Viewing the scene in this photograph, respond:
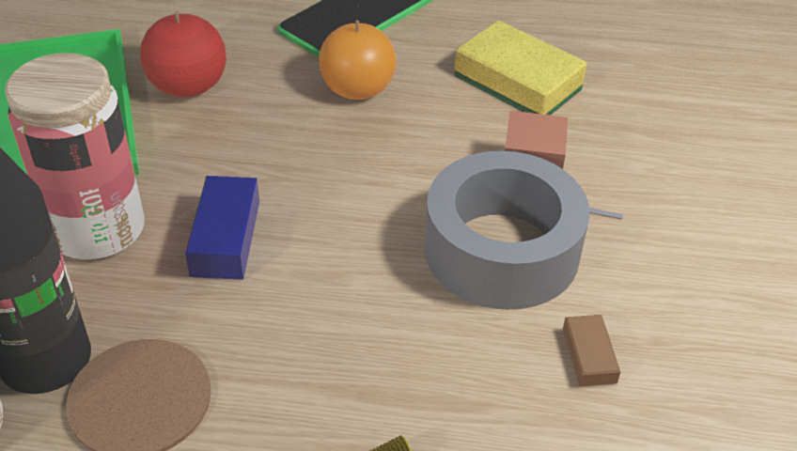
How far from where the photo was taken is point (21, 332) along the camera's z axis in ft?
1.929

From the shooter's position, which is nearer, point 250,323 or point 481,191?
point 250,323

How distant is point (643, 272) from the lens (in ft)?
2.355

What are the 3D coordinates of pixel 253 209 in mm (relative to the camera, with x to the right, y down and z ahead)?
(-108, -12, 731)

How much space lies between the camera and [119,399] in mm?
625

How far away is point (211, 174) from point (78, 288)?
14.6cm

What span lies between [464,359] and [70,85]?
0.315 m

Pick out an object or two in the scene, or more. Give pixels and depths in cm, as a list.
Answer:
- sponge (520,69): 84.1 cm

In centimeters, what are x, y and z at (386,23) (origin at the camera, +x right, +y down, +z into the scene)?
(-1.1, -19.1, 92.9)

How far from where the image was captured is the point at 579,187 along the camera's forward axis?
711 millimetres

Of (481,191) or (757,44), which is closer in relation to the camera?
(481,191)

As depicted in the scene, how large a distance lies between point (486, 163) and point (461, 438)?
214 millimetres

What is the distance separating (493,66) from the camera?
844 mm

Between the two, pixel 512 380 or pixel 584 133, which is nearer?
pixel 512 380

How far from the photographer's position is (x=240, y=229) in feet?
2.300

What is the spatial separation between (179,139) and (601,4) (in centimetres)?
44.1

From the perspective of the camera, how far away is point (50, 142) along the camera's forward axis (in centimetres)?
63.0

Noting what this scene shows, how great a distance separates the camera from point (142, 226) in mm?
729
